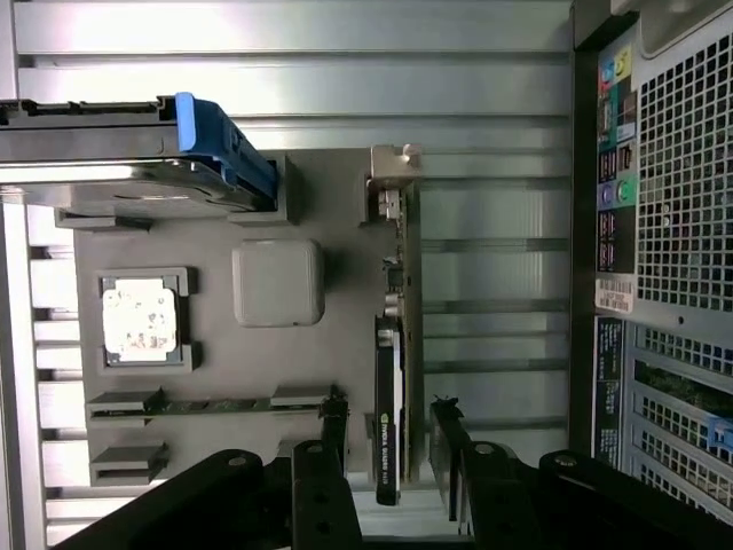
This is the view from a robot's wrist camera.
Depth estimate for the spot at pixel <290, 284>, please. It's about 147 mm away.
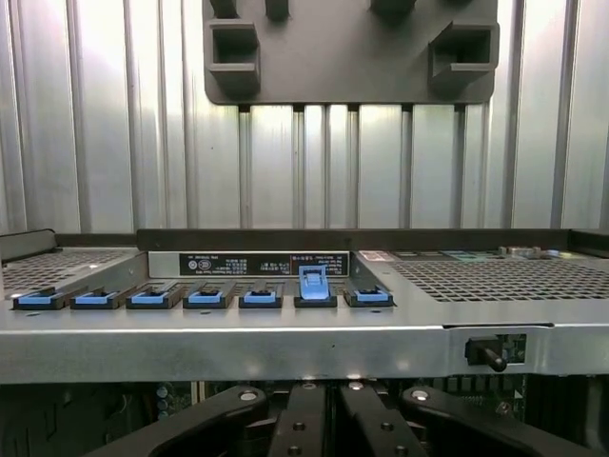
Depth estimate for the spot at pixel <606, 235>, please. It's about 241 mm away.
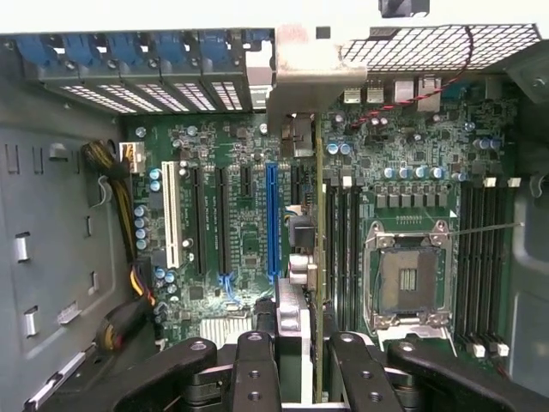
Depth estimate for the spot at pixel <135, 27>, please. It's about 124 mm away.
